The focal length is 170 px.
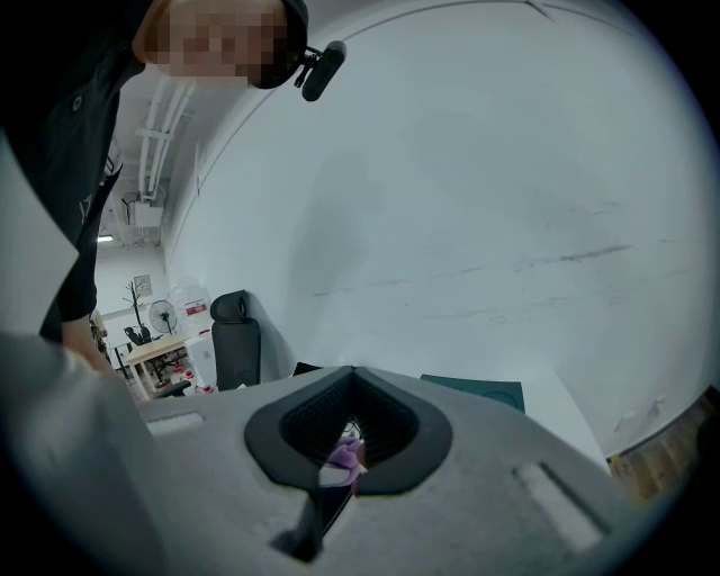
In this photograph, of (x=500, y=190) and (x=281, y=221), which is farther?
(x=281, y=221)

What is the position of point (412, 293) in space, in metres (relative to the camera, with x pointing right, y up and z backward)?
(0.144, -0.018, -0.434)

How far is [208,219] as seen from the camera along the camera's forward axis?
3.272 ft

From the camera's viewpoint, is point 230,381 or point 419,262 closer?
point 419,262

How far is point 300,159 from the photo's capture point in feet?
1.71

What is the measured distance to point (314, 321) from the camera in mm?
614

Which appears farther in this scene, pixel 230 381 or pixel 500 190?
pixel 230 381

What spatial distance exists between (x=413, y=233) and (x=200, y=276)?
180.3 centimetres

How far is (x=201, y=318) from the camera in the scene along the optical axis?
115.6 centimetres

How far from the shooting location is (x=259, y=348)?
691 mm

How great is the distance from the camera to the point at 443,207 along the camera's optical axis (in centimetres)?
36.0

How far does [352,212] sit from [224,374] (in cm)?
112.4

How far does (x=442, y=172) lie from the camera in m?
0.34

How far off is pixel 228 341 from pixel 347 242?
88.0 cm

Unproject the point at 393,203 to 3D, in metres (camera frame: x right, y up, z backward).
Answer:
(0.093, 0.217, -0.413)

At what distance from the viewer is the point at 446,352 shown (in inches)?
16.30

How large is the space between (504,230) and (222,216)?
1.35 metres

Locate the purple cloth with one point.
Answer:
[344,455]
